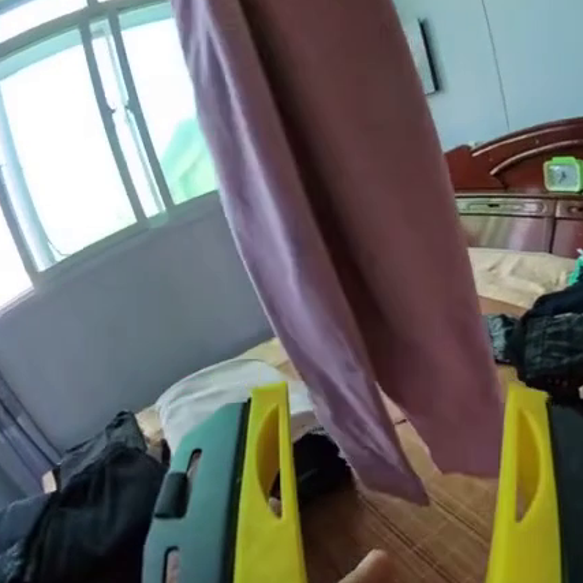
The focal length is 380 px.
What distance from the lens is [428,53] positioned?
240.8 centimetres

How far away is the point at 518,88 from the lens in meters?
1.882

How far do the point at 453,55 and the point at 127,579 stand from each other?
302.4cm

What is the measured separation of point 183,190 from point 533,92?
238.9cm

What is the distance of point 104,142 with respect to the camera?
2620 millimetres

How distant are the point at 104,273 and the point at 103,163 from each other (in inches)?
30.76

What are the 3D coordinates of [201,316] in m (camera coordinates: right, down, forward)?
(-0.670, 0.161, 2.883)

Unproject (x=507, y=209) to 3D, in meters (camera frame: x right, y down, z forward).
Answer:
(1.187, -0.528, 1.974)

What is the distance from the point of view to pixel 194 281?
2851mm

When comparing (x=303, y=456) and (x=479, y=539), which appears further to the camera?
(x=303, y=456)

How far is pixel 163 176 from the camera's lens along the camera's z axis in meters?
2.816

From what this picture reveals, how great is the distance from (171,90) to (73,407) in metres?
2.345

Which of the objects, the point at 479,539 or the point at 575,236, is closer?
the point at 479,539

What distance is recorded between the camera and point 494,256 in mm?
1970

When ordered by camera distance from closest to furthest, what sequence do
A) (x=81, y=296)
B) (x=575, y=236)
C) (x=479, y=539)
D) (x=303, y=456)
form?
1. (x=479, y=539)
2. (x=303, y=456)
3. (x=575, y=236)
4. (x=81, y=296)

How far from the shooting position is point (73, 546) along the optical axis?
0.697 metres

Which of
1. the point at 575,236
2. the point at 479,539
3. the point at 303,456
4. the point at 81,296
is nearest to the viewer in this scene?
the point at 479,539

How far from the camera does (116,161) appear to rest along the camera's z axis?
266.5cm

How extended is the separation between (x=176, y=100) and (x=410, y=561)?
3187 millimetres

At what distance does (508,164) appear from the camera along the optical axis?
6.686 feet

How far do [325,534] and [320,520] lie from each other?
4.6 centimetres

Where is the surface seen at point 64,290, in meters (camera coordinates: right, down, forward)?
(-1.545, -0.086, 2.481)
